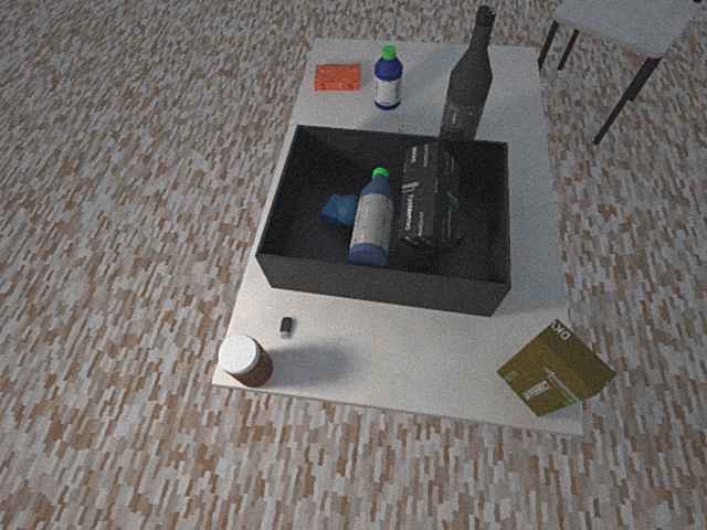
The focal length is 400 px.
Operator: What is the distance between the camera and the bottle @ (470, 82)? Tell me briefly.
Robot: Measured from the camera, the bottle @ (470, 82) is 700 mm away.
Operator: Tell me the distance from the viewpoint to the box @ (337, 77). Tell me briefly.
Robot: The box @ (337, 77) sits 988 mm from the camera.
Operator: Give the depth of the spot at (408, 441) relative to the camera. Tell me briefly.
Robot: The depth of the spot at (408, 441) is 1277 mm.
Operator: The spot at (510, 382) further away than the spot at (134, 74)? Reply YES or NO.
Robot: NO
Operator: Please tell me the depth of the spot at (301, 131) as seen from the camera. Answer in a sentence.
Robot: The photo places the spot at (301, 131) at a depth of 785 mm.
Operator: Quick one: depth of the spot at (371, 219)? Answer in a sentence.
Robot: The distance between the lens and the spot at (371, 219) is 660 mm.
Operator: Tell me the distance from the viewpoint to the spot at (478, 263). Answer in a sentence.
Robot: The camera's distance to the spot at (478, 263) comes out to 746 mm.
